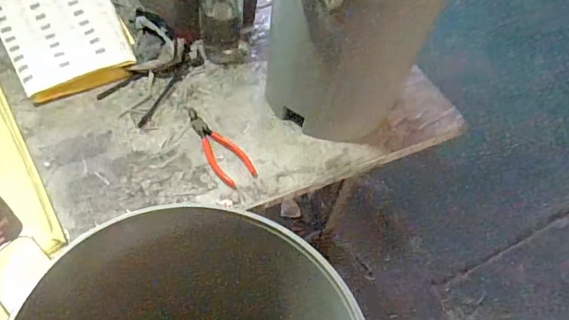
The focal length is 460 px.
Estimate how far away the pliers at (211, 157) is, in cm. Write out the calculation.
Edges: (188, 110), (256, 178)
Physical size across the line of sight ~ 14.4 cm
Size in the image = sqrt((256 - 188)**2 + (178 - 110)**2) = 96 px
Depth = focal length * physical size / size in the image = 460 * 14.4 / 96 = 69.0 cm
